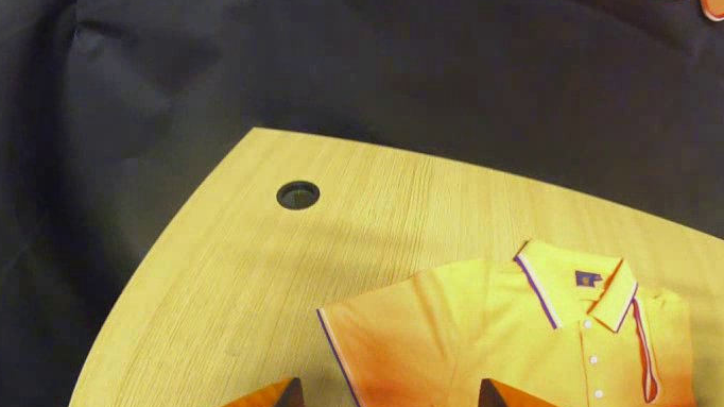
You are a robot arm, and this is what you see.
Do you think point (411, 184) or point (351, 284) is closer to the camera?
point (351, 284)
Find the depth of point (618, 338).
27.2 cm
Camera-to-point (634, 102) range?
31.2 cm
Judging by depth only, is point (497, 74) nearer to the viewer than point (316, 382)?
no
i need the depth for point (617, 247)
37.6 cm
